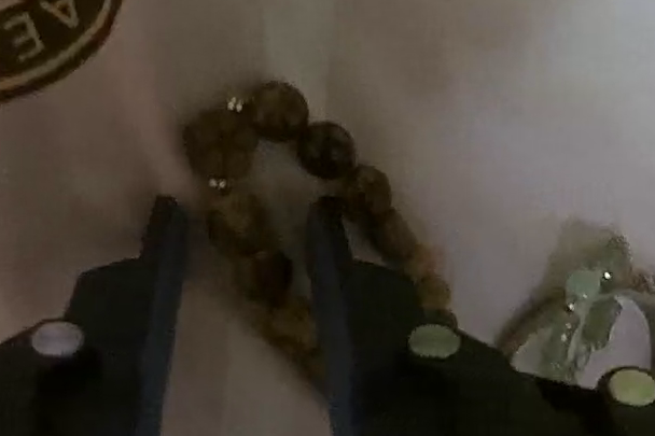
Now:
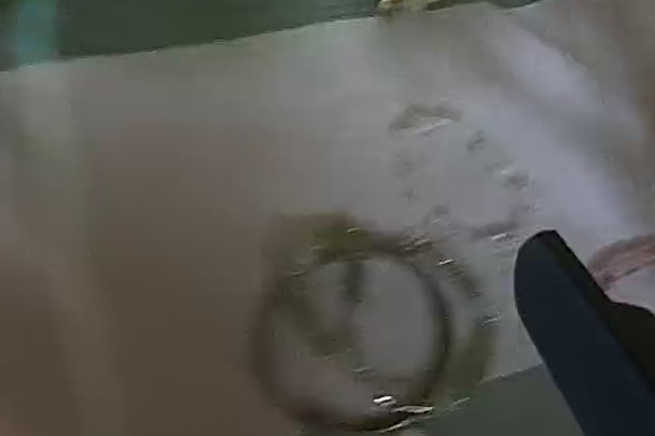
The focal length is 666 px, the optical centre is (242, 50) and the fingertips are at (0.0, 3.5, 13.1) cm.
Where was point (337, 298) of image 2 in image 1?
[580, 333]
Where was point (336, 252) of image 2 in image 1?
[611, 283]
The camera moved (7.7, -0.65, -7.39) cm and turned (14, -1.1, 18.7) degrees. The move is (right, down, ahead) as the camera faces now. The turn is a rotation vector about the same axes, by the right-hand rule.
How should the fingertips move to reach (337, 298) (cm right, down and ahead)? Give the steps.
Match in image 1: (580, 333)
Lens distortion: too large to triangulate
Depth ≈ 18.9 cm
Right of the camera ≈ 2.9 cm
Down from the camera ≈ 7.5 cm
From the fingertips = (right, down, depth) - fingertips = (2.9, 7.5, 18.9) - (0.0, 3.5, 13.1) = (2.9, 4.0, 5.8) cm
Would the fingertips close on that exact spot? no
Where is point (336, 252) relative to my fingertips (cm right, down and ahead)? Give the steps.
Match in image 1: (611, 283)
Lens distortion: too large to triangulate
Depth ≈ 19.5 cm
Right of the camera ≈ 2.9 cm
Down from the camera ≈ 6.2 cm
From the fingertips = (right, down, depth) - fingertips = (2.9, 6.2, 19.5) - (0.0, 3.5, 13.1) = (2.9, 2.7, 6.4) cm
Would the fingertips close on that exact spot? no
